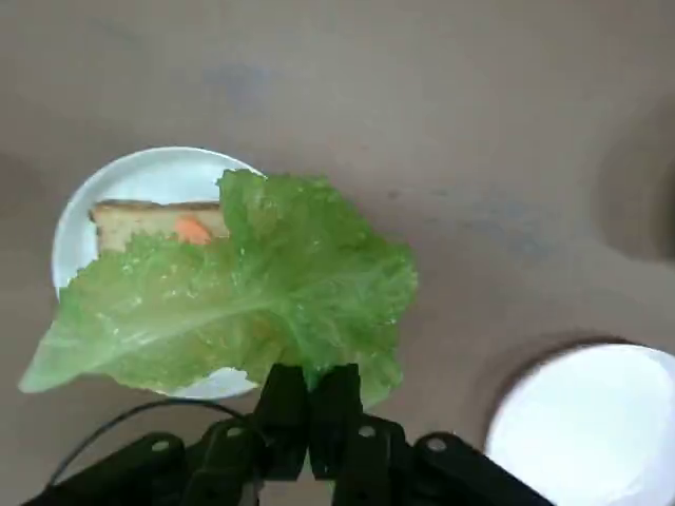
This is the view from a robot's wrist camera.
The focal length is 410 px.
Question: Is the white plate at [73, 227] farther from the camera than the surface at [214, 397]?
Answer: no

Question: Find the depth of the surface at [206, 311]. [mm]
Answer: Looks like 142 millimeters.

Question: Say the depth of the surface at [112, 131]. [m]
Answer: Estimated at 0.275 meters.

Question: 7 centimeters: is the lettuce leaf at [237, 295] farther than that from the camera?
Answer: yes

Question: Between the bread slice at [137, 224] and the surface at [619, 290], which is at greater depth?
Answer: Probably the surface at [619, 290].

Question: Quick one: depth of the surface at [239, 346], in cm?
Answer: 14.6 centimeters, roughly.

